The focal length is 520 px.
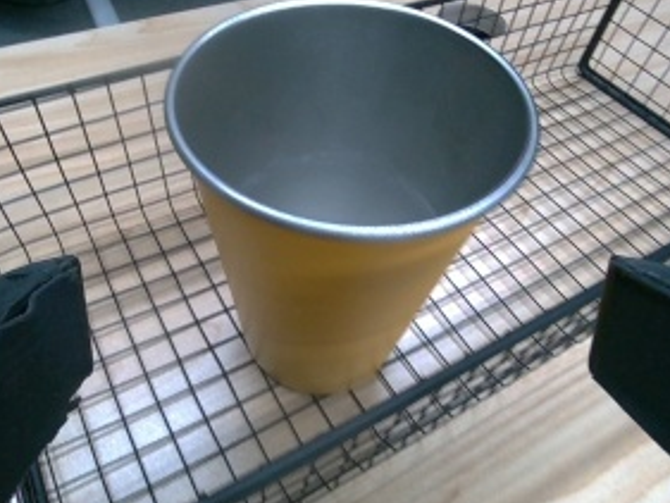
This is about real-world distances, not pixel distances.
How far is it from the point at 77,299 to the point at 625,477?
0.196 m

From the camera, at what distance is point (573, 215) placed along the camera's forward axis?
0.267 m

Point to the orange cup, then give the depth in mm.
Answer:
(344, 208), 190 mm

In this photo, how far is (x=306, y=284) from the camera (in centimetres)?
11.6

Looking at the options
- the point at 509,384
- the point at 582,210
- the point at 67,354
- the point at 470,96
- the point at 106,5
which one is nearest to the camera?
the point at 67,354

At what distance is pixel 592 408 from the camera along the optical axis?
20.6 cm

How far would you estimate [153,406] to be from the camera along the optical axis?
0.597 ft

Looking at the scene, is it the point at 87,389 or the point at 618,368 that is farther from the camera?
the point at 87,389

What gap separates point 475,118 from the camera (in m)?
0.142

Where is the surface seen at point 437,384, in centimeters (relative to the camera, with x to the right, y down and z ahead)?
(2.2, 2.9, 11.7)

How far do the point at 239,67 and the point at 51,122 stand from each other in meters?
0.178

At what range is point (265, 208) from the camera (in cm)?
9.6

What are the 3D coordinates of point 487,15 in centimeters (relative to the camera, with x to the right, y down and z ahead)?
(10.9, -17.1, 38.1)

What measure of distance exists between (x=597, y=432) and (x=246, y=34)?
18.6 cm

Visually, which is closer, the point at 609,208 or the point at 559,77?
the point at 609,208

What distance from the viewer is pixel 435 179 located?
0.164 meters

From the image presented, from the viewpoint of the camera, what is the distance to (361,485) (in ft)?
0.584

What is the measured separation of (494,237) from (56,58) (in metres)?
0.274
